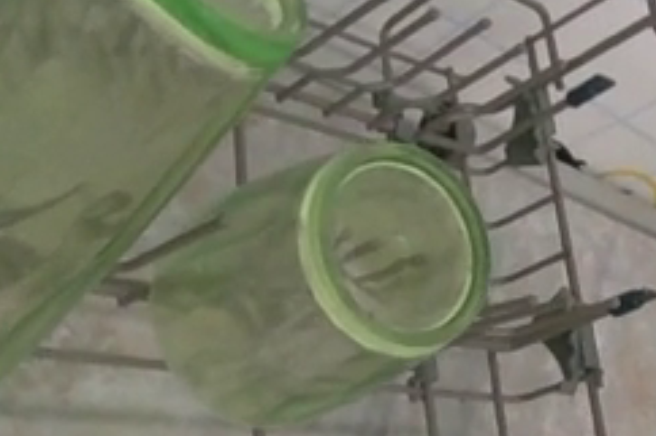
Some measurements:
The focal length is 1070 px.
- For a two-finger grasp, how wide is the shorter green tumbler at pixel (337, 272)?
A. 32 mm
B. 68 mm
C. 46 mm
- B.
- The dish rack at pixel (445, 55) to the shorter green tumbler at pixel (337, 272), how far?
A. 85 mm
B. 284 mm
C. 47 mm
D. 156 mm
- B.
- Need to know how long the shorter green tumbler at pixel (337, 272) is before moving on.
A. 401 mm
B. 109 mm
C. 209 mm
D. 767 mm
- B.
